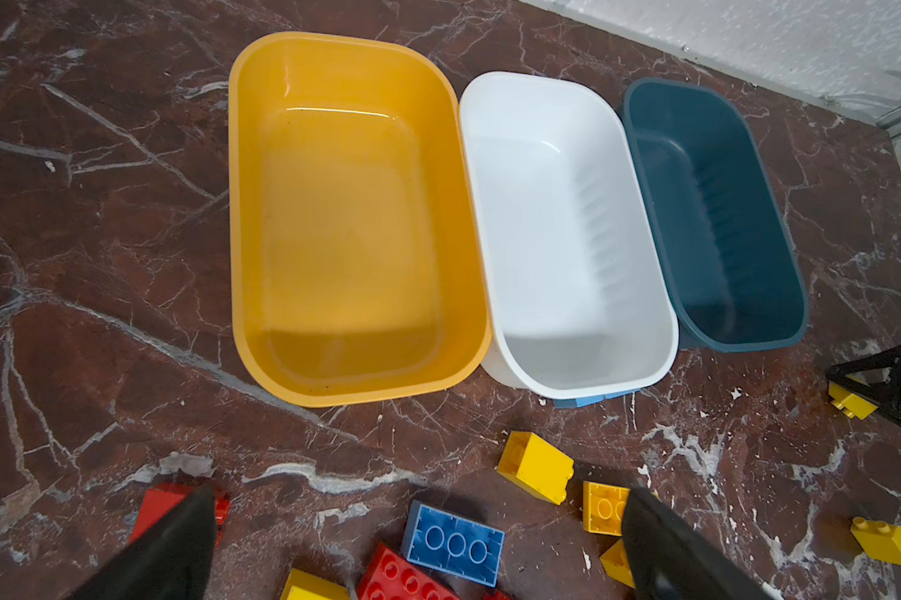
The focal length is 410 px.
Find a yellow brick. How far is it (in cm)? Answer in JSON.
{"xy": [532, 466], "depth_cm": 29.6}
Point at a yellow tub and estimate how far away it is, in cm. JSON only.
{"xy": [360, 313], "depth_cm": 31.6}
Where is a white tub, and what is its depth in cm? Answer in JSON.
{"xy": [585, 320], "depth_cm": 37.5}
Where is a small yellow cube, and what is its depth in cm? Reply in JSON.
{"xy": [605, 499], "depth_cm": 31.6}
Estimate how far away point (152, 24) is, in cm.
33.7
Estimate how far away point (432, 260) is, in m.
0.344
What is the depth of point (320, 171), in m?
0.338
